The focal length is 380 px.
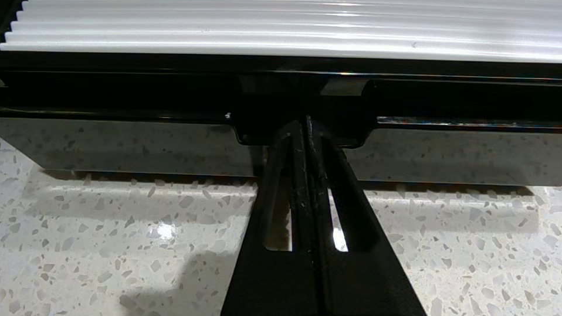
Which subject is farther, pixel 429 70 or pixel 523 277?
pixel 523 277

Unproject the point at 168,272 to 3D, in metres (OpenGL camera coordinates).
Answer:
(-0.045, -0.046, -0.150)

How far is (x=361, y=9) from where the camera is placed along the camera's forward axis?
0.404 feet

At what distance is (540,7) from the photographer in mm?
126

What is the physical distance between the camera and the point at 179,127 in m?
0.124

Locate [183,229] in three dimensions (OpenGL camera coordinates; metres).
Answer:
(-0.041, -0.030, -0.158)

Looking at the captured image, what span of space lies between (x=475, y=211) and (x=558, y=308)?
0.045 meters

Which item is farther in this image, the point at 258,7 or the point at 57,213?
the point at 57,213

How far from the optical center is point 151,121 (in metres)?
0.122

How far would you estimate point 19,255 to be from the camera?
153 mm

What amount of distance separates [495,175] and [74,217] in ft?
0.565

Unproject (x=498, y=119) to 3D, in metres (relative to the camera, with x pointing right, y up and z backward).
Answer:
(0.070, 0.012, -0.124)

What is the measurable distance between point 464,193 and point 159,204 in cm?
13.2

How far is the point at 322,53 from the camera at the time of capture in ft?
0.377

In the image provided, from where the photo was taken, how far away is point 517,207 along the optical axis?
0.539 ft

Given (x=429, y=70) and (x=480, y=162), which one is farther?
(x=480, y=162)

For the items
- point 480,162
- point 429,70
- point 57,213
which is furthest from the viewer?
point 57,213

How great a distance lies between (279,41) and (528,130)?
83 mm

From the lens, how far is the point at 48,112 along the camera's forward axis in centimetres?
12.1

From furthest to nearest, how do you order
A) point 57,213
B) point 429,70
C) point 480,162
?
point 57,213
point 480,162
point 429,70

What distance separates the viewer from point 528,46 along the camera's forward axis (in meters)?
0.118

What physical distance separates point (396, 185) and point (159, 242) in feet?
0.340

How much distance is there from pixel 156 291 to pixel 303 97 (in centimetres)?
9.4
